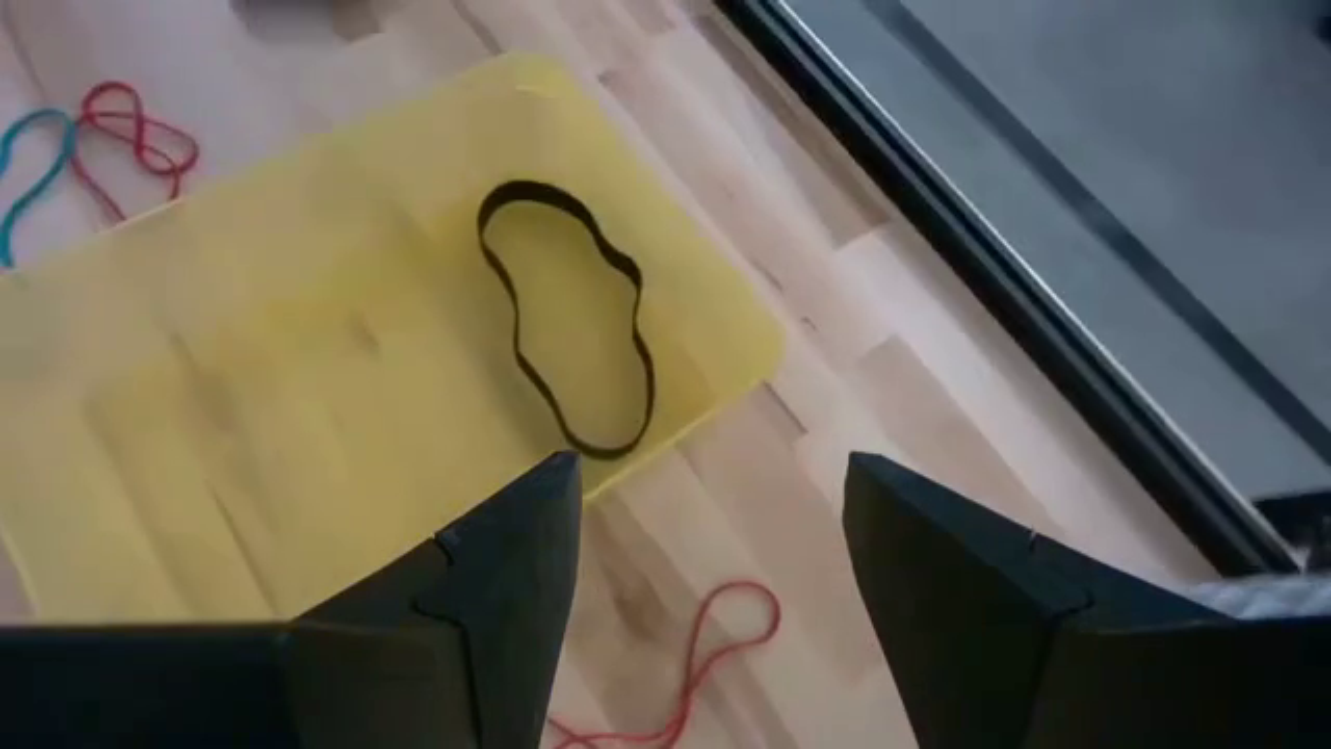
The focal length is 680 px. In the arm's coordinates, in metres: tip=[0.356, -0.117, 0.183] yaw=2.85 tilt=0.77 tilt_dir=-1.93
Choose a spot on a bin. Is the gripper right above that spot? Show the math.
Bin: at (271, 396)
Spot straight below the gripper: (657, 598)
Error right in the picture: about -0.172 m
Error up in the picture: about 0.082 m
Picture right, in the arm's axes = (cos(yaw), sin(yaw)) = (cos(2.85), sin(2.85)) = (-0.958, 0.287)
Picture up, in the arm's axes = (-sin(yaw), cos(yaw)) = (-0.287, -0.958)
Move = error right * picture right + error up * picture up = -0.172 * (-0.958, 0.287) + 0.082 * (-0.287, -0.958) = (0.141, -0.128) m
Target = tip + move = (0.356, -0.117) + (0.141, -0.128) = (0.497, -0.245) m
Length of the move = sqrt(0.141^2 + (-0.128)^2) = 0.190 m
Lined up (within 0.02 m)? 0.190 >= 0.02, so no
